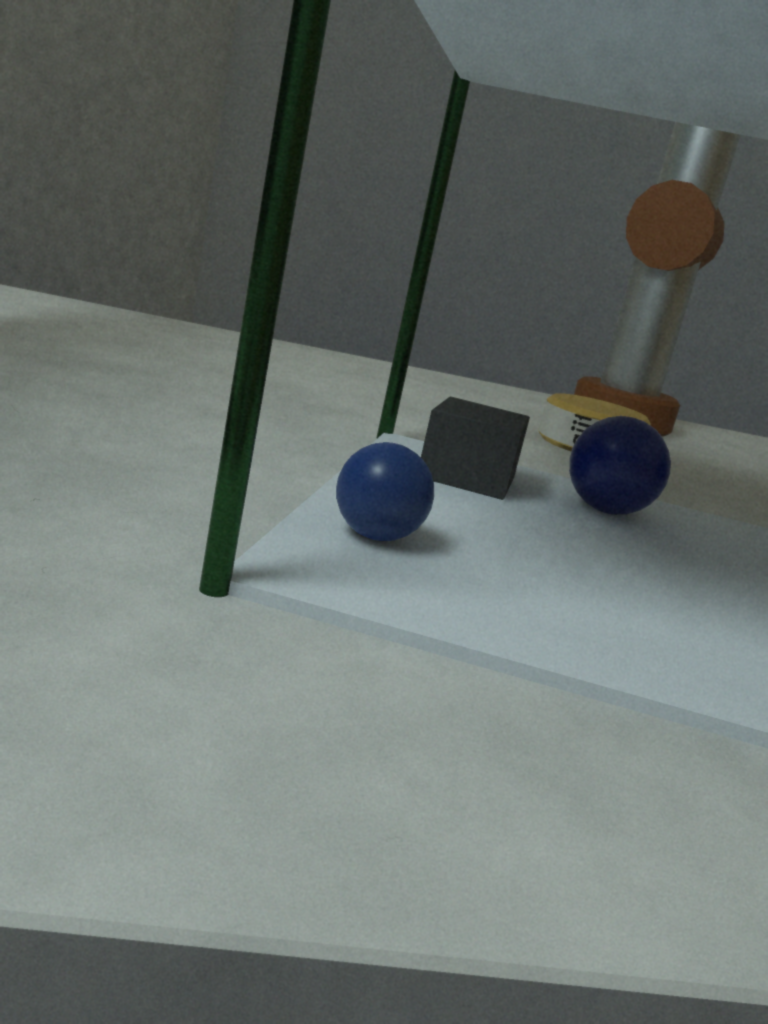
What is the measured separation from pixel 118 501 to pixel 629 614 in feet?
0.73

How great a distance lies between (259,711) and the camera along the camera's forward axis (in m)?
0.25

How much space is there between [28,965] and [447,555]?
25.3cm

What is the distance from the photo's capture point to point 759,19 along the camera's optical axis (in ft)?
1.01

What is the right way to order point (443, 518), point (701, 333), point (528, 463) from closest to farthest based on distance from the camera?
point (443, 518) → point (528, 463) → point (701, 333)

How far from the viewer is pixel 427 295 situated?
412.0 cm

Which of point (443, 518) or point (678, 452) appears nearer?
point (443, 518)

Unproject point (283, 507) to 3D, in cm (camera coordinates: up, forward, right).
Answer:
(0.2, 42.8, -4.8)

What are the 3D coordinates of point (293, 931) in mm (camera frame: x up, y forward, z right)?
(-83, 179, -18)

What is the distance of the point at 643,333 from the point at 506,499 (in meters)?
0.42

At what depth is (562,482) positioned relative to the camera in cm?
57.6

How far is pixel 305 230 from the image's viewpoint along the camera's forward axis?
14.384 feet

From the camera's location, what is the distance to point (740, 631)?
382mm

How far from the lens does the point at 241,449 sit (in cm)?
30.2

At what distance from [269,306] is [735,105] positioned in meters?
0.30

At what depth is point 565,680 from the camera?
30.5 centimetres

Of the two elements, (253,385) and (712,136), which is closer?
(253,385)

